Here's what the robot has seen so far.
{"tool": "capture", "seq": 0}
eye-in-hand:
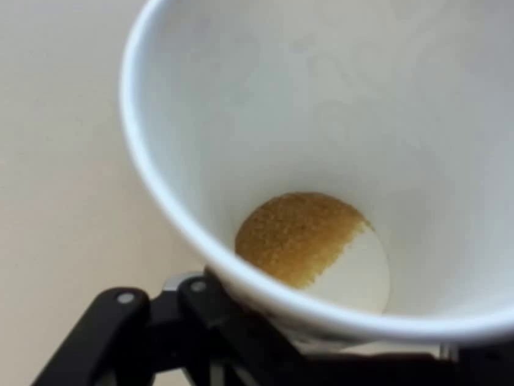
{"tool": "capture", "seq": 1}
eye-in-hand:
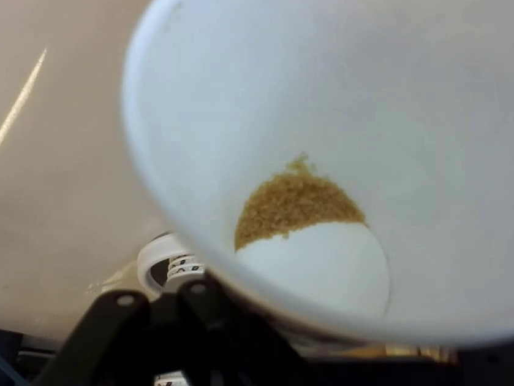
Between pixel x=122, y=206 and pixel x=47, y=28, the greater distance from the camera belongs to pixel x=122, y=206.
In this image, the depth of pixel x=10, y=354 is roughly 1.02 m.
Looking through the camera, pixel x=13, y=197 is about 0.49 m away.
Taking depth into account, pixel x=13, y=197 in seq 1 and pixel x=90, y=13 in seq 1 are 0.29 m apart.
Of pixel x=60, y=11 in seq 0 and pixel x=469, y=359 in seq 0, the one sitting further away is pixel x=60, y=11 in seq 0.
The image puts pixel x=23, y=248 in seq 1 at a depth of 0.61 m.
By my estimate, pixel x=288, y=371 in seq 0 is 0.08 m from the camera.
